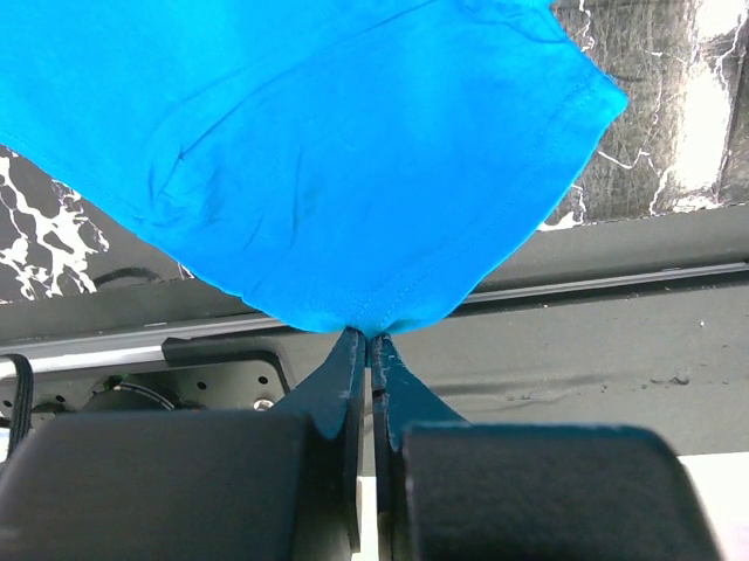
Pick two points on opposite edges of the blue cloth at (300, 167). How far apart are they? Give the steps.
Real span ≈ 25.6 cm
Edges: (42, 167), (582, 167)
Span in pixels = 582 − 42 = 540 px
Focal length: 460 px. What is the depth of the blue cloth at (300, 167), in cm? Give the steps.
Distance from the camera = focal length × real span / span in pixels = 460 × 25.6 / 540 = 21.8 cm
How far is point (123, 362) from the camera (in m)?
0.28
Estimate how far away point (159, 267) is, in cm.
25.1
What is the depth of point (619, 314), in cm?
24.1
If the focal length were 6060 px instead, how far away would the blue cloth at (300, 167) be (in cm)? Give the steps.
Distance from the camera = focal length × real span / span in pixels = 6060 × 25.6 / 540 = 287.3 cm
